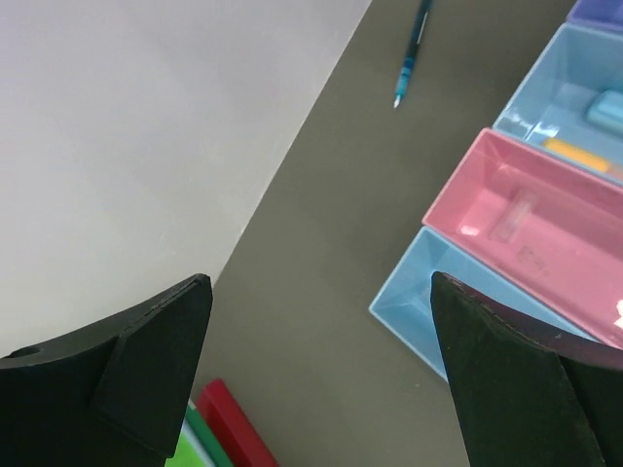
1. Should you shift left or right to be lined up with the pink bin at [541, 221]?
Right for the pink bin.
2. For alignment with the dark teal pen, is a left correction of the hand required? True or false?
False
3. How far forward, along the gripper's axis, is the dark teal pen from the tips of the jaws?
I'd say 31.7 cm.
